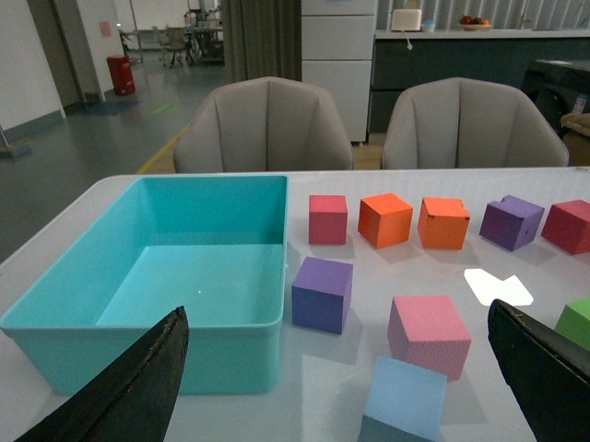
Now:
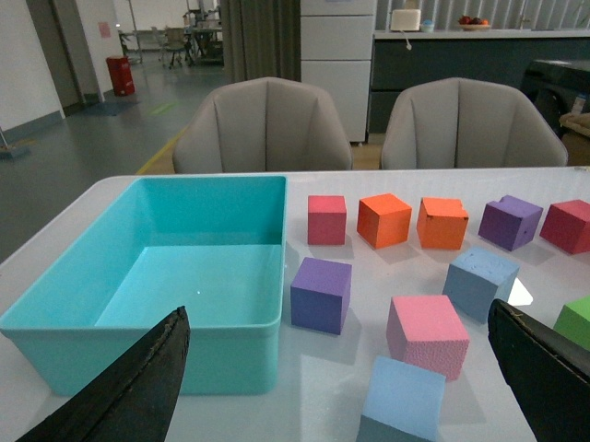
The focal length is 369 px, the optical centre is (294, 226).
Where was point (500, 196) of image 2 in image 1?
[501, 196]
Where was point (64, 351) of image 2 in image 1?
[65, 350]
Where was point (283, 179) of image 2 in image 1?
[284, 178]
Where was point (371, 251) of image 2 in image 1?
[371, 251]
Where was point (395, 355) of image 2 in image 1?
[396, 355]
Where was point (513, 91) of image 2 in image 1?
[514, 91]
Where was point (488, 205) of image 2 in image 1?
[489, 205]
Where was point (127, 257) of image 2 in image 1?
[128, 256]
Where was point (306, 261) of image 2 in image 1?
[307, 260]
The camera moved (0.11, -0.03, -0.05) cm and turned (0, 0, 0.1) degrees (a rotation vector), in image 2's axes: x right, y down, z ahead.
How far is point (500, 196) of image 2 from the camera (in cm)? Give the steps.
Same point in image 1: (501, 196)
Lens distortion: small
Without the rotation = (501, 196) rotated by (0, 0, -0.1) degrees = (501, 196)
Parallax in x = 501 - 500 = 1 px, too small to triangulate
Depth ~ 73.9 cm
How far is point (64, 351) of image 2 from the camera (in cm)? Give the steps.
Same point in image 1: (65, 350)
Lens distortion: small
Without the rotation = (65, 350) rotated by (0, 0, -0.1) degrees = (65, 350)
Parallax in x = 65 - 64 = 1 px, too small to triangulate
Depth ~ 31.2 cm
